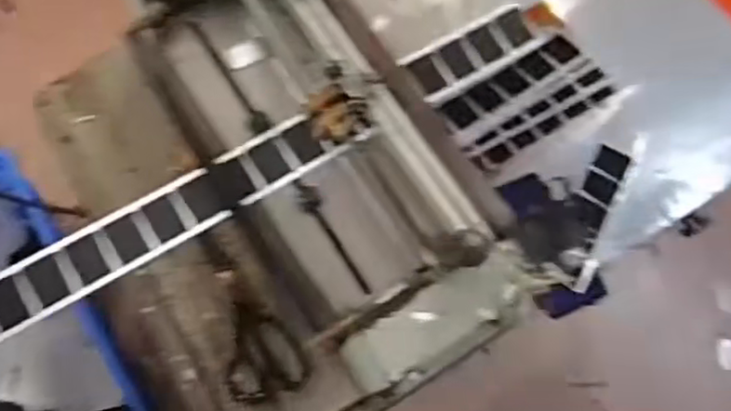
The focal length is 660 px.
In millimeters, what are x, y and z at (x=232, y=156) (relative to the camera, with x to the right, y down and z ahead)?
(-135, -49, 651)

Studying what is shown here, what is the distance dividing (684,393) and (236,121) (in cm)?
129.8

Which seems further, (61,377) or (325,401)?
(61,377)

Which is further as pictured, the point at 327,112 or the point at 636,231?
the point at 636,231

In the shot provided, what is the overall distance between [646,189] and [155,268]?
58.4 centimetres

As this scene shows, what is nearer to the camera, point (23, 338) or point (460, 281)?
point (460, 281)

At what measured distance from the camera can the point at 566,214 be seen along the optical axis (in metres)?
0.837

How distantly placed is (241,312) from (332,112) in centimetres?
23.5

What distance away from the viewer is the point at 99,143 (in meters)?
0.746

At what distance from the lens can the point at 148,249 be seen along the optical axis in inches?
23.74

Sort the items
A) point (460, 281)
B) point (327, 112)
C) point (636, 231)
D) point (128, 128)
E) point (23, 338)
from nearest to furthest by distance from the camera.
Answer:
point (460, 281)
point (327, 112)
point (128, 128)
point (636, 231)
point (23, 338)

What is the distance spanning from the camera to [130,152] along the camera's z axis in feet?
2.463

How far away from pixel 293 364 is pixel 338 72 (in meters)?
0.302

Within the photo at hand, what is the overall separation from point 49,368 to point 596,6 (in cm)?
109.8

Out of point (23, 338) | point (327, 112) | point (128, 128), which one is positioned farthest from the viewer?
point (23, 338)

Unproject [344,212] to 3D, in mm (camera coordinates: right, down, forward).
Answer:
(-24, 6, 666)

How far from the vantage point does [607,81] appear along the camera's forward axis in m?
0.869

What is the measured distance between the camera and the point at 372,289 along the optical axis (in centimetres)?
63.8

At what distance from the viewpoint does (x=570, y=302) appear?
0.802 m

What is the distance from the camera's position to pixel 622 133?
89.6 cm

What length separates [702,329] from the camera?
1.514 m

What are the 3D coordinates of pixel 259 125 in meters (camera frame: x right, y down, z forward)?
(-0.112, -0.083, 0.672)

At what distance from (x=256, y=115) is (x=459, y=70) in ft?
0.752
